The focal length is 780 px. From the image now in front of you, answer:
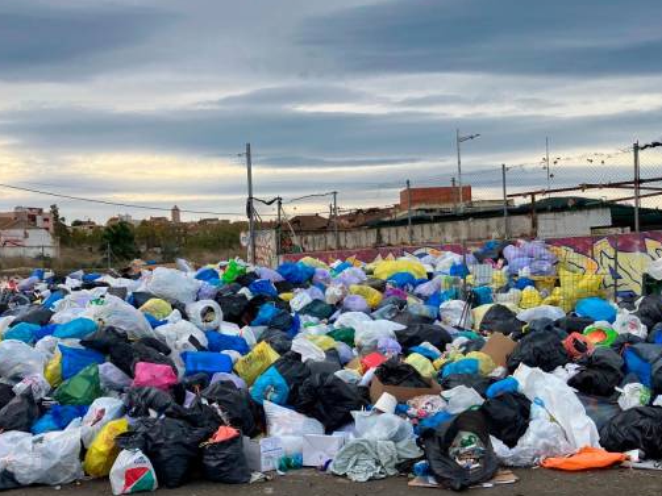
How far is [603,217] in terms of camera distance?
1520 centimetres

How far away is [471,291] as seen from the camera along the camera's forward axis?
10.5 metres

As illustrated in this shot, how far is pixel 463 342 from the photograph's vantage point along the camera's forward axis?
811cm

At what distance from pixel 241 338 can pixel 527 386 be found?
3.19 m

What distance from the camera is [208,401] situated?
6.00 metres

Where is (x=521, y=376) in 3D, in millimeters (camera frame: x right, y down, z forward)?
(1591, 1076, 6512)

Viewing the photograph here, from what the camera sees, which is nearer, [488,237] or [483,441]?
[483,441]

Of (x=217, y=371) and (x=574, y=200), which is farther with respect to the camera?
(x=574, y=200)

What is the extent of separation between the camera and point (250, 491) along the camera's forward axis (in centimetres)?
507

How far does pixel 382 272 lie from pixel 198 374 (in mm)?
5465

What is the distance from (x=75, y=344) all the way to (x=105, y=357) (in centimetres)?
39

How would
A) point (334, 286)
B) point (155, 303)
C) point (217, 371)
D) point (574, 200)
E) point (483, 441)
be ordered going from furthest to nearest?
1. point (574, 200)
2. point (334, 286)
3. point (155, 303)
4. point (217, 371)
5. point (483, 441)

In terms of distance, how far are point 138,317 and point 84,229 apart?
39157 millimetres

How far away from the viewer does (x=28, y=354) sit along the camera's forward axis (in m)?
6.75

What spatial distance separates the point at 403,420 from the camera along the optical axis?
18.7 ft

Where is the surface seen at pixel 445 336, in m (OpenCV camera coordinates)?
(1.23, 0.95, 8.40)

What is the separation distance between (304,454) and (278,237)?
1363cm

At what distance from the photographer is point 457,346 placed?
803 cm

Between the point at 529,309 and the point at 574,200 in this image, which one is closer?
the point at 529,309

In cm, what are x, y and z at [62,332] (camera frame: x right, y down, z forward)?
(-252, 79, 728)

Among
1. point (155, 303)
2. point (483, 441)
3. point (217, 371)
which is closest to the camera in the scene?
point (483, 441)

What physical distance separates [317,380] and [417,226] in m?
11.8

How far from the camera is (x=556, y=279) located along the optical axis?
441 inches
